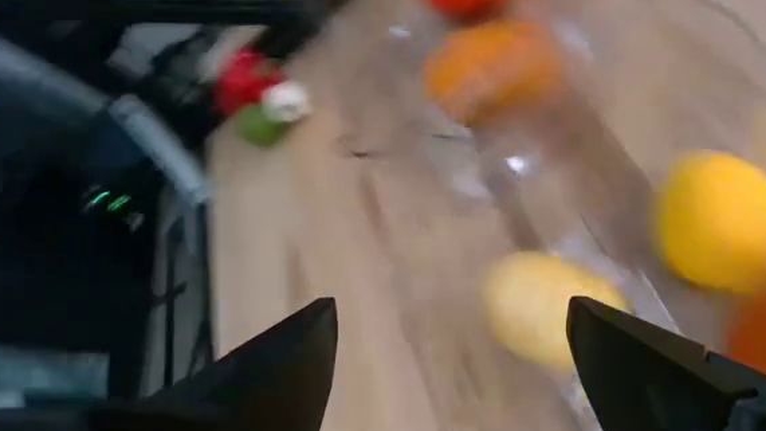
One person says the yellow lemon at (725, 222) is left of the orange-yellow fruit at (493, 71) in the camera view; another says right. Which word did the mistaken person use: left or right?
left
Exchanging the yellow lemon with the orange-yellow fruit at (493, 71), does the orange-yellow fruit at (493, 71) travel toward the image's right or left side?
right
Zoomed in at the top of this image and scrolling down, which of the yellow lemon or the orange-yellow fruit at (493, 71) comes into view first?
the orange-yellow fruit
